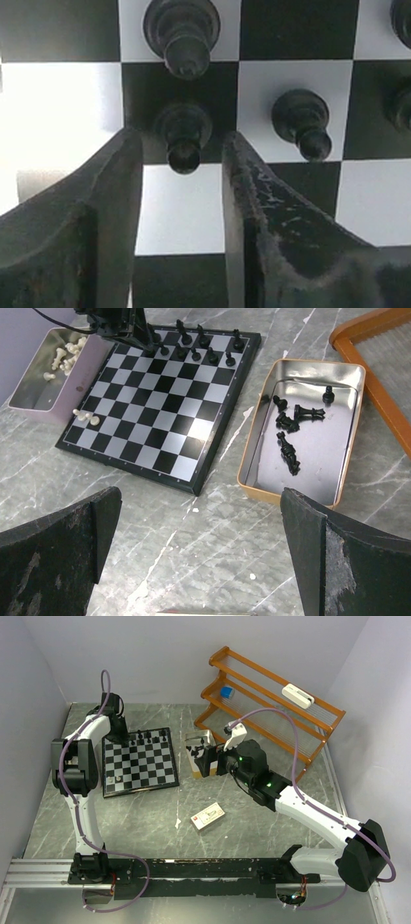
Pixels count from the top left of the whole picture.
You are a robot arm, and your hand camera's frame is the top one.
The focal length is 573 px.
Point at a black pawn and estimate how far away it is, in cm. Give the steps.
Pixel: (184, 132)
Edges: (171, 104), (199, 161)
Apparent span = √((199 − 171)² + (161 − 104)²) = 64 px
True span ≈ 1.8 cm
Depth = focal length × true span / apparent span = 573 × 1.8 / 64 = 16.1 cm
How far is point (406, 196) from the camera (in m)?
0.175
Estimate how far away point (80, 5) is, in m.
0.147
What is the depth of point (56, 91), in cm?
15.5
